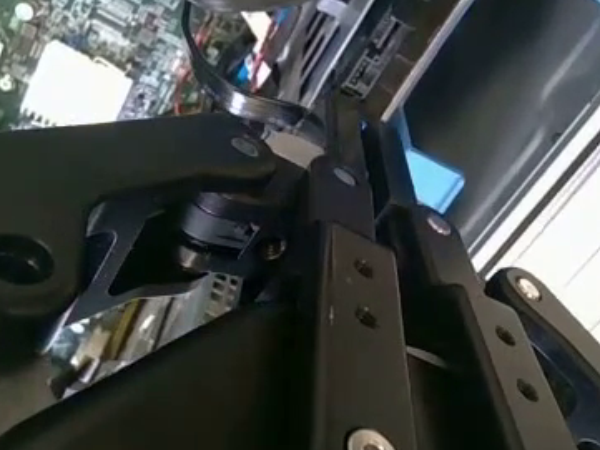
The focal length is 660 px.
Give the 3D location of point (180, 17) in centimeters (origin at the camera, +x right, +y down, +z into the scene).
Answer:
(-5.8, -10.1, 31.4)

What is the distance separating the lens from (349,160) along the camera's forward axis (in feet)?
0.427

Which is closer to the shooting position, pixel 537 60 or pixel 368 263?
pixel 368 263

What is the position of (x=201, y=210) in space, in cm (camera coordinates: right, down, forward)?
(-1.6, -0.3, 10.6)

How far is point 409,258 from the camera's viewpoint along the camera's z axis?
0.119 meters

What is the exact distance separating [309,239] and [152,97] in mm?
260

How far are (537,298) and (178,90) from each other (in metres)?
0.254

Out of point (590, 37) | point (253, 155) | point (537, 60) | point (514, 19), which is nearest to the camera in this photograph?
point (253, 155)

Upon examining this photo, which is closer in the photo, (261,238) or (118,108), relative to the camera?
(261,238)

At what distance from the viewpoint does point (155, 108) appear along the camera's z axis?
34.0cm

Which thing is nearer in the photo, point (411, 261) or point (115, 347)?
point (411, 261)

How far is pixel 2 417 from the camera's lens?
6.8 cm

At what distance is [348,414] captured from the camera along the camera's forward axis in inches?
2.80

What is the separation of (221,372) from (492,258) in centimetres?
14.7

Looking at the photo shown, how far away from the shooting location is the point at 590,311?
0.425 meters

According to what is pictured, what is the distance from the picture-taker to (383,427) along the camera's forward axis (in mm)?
72

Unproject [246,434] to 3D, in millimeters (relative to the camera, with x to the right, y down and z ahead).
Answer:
(-6, 22, 73)

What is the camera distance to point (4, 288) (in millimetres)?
69

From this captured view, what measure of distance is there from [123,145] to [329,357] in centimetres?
4.4

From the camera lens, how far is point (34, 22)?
321 millimetres

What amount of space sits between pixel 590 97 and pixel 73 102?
0.252m

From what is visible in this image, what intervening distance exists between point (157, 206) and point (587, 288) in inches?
14.92

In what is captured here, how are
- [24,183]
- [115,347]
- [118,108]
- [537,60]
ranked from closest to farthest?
[24,183], [537,60], [118,108], [115,347]
